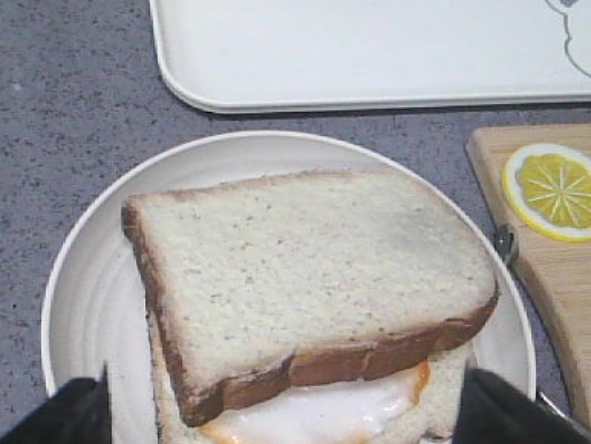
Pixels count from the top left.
Q: Need depth of the surface at [114, 118] from the camera. Use mm. No need to be exact. Use a full sentence.
A: From where the picture was taken, the surface at [114, 118] is about 382mm away.
Q: Depth reading at the surface at [45, 305], in mm? No need to be exact. Use a full sentence.
A: The range from the camera to the surface at [45, 305] is 287mm.
Q: nearer the camera? the surface at [487, 212] or the surface at [167, 412]
Use a full sentence.
A: Depth-wise, of the surface at [487, 212] and the surface at [167, 412], the nearer is the surface at [167, 412].
Q: what is distance between the surface at [452, 213] and the surface at [521, 202]
Use mm. No need to be exact. Use a full sentence.
A: Between the surface at [452, 213] and the surface at [521, 202], the distance is 49mm.
Q: Compare the depth of the surface at [320, 112] and the surface at [452, 213]. Which is farther? Use a full sentence.
A: In this photo, of the surface at [320, 112] and the surface at [452, 213], the more distant one is the surface at [320, 112].
Q: What depth does the camera see the surface at [521, 202] at, in mm? No need to be exact. Use a full sentence.
A: The image puts the surface at [521, 202] at a depth of 371mm.
Q: Give the 3D distance separating the surface at [114, 118] and the surface at [167, 412]. Use mm. No need to be exact. Use a full sentence.
A: In the real scene, the surface at [114, 118] and the surface at [167, 412] are separated by 166mm, point to point.
